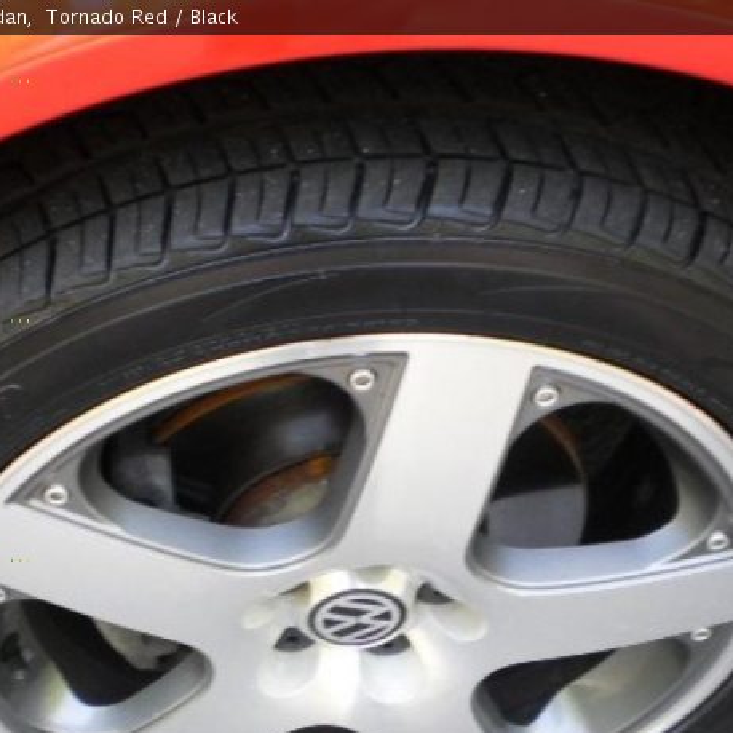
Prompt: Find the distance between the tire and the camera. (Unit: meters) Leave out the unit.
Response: 1.09

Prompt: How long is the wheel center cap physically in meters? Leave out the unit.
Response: 0.06

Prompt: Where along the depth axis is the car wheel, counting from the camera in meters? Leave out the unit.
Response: 1.20

